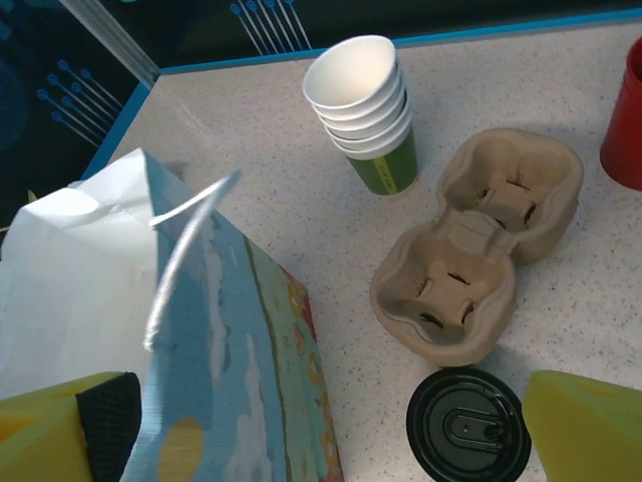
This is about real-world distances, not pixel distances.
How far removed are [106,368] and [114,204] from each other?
0.13 meters

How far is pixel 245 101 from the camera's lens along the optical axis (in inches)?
27.15

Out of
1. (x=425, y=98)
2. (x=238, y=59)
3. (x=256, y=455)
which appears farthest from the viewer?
(x=238, y=59)

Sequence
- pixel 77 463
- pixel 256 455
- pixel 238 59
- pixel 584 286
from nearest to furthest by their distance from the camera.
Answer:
1. pixel 77 463
2. pixel 256 455
3. pixel 584 286
4. pixel 238 59

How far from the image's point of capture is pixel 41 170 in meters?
0.75

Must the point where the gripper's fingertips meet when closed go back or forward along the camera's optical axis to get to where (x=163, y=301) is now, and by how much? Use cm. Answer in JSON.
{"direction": "forward", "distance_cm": 10.0}

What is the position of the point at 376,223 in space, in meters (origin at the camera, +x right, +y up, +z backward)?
(0.065, 0.026, -0.475)

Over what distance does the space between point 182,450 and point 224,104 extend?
0.65 m

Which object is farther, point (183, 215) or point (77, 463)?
point (183, 215)

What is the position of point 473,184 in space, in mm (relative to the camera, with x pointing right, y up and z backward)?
(143, 57, -369)

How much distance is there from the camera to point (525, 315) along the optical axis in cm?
36.6

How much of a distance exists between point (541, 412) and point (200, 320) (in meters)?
0.18

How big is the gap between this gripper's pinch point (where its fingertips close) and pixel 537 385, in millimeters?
47

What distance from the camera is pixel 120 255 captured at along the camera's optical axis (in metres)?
0.34

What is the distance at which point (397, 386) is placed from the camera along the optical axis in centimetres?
38.3

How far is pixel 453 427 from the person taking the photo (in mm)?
312

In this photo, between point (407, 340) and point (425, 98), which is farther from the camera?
point (425, 98)

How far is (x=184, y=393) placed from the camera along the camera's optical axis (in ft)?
0.62

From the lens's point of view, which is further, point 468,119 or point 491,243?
point 468,119

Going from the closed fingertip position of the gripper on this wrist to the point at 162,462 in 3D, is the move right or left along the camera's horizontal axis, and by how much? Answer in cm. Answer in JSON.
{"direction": "left", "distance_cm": 7.0}

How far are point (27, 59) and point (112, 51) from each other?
0.17m

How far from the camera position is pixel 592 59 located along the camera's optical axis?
1.503ft

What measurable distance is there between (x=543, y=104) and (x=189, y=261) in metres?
0.44

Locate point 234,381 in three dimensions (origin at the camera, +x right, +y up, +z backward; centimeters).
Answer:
(-5.3, -8.2, -23.5)

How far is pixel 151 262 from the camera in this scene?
14.39 inches

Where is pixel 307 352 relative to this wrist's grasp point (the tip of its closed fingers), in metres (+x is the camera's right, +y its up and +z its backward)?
(-0.016, -0.073, -0.301)

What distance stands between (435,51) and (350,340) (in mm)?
428
